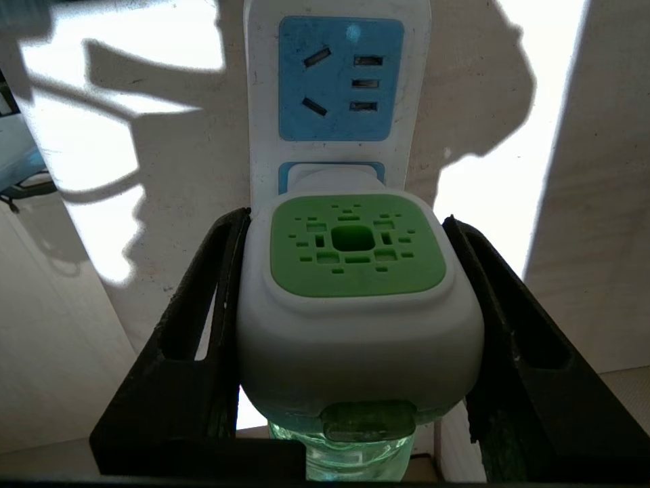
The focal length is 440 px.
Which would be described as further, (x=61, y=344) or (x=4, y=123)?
(x=61, y=344)

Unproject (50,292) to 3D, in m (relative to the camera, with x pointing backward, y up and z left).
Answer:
(-1.157, -0.131, 0.743)

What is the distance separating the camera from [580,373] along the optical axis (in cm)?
7.2

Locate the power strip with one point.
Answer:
(339, 89)

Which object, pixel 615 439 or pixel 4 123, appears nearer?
pixel 615 439

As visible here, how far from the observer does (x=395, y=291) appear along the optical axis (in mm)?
77

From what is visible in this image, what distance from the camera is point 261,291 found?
0.080 metres

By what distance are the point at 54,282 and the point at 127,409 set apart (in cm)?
128.4

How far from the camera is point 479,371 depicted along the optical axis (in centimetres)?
8.4

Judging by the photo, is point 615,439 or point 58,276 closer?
point 615,439

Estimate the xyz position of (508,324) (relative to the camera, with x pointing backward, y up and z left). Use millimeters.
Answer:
(-79, -15, -33)

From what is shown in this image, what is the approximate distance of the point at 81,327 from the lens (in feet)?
4.037

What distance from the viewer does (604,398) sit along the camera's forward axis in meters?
0.068

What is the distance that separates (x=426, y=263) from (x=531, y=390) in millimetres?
27

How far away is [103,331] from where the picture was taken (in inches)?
48.90

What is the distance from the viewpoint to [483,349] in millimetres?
83

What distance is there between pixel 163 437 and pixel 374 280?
4.2 cm
